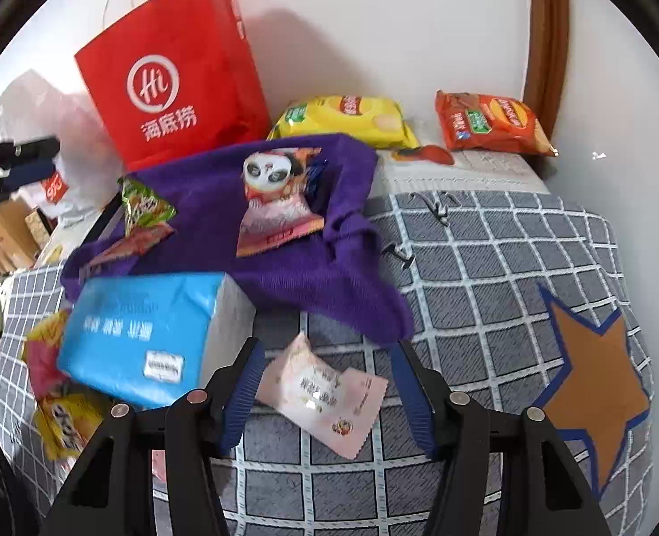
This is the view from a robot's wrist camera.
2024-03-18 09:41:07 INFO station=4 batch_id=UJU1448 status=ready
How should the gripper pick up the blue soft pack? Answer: Grip it gently across its sides so the soft packaging isn't crushed or torn.
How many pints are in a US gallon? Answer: Eight pints
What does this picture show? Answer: A robot gripper reaches over a grey checked cloth scattered with snack packets, a blue packet of tissues, a purple cloth and a red shopping bag.
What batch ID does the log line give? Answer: UJU1448
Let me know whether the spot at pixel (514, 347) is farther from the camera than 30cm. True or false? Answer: false
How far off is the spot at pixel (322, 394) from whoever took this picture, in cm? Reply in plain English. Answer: Relative to the camera, the spot at pixel (322, 394) sits at a depth of 14.1cm.
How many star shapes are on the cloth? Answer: There is one star shape.
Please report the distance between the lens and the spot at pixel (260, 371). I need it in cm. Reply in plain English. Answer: Relative to the camera, the spot at pixel (260, 371) sits at a depth of 10.7cm.
